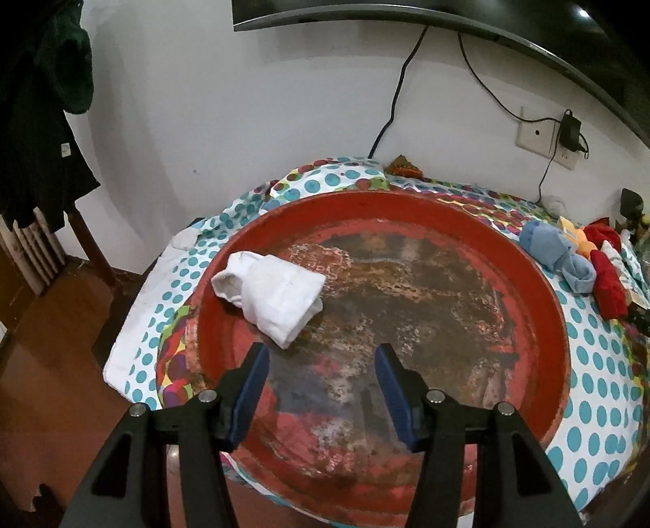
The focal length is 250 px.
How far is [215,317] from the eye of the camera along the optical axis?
7.44 inches

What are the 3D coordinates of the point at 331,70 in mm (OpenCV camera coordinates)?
(19, -380, 334)

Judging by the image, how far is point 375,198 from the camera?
0.298 m

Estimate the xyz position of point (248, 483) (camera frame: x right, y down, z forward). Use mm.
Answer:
(-51, 141, 126)

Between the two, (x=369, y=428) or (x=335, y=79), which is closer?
(x=369, y=428)

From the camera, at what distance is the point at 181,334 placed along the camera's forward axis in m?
0.203

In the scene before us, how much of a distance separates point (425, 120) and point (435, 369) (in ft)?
1.378

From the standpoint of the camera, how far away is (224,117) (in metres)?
0.440

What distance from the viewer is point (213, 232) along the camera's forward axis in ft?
1.828

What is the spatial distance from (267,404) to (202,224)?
525mm

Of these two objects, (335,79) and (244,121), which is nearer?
(335,79)

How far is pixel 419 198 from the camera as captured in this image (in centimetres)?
28.4

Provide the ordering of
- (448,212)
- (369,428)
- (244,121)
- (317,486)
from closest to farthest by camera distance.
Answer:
(317,486) < (369,428) < (448,212) < (244,121)

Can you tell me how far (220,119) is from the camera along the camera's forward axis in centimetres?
44.4

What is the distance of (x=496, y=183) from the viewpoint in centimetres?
38.8

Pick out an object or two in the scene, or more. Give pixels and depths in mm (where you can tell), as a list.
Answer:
- rolled white sock (272, 294): 168 mm
- large worn red tray (544, 292)
- wooden floor (53, 365)

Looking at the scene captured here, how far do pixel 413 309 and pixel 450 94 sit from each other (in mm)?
397

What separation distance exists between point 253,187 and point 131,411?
0.576 meters
